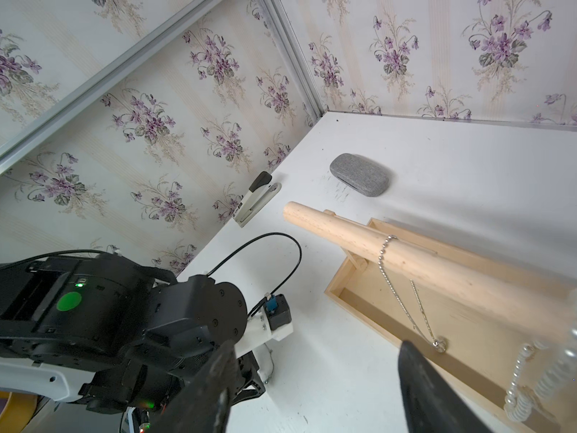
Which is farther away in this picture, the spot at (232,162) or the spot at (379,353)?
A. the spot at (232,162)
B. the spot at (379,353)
A.

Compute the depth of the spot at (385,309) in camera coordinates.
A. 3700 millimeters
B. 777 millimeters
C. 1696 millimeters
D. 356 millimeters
D.

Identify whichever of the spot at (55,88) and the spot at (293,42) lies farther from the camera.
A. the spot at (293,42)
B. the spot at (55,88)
A.

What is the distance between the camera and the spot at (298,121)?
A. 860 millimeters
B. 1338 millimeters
A.

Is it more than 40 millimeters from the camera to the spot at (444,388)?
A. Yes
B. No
A.

